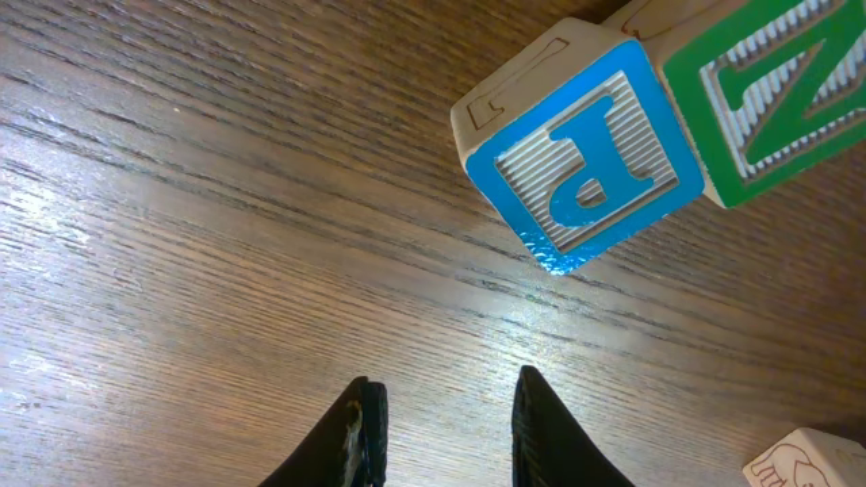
Question: Given the wrist camera frame, should the end effector be moved up or down to point directly at the plain wooden cube at pixel x=816, y=459?
Answer: Down

Question: What planar nudge makes the fingers point straight at the blue-faced cube at pixel x=578, y=157?
Answer: Right 0.9 in, then up 2.1 in

Question: Is the plain wooden cube at pixel x=816, y=459 found on the right side of the jaws from the camera's view?
Answer: Yes

Question: Depth estimate for the blue-faced cube at pixel x=578, y=157, please.
Answer: Around 2.7 in

Question: The plain wooden cube at pixel x=816, y=459: how far in front of the fingers, along the direction the hand points?
Answer: Around 1.1 in

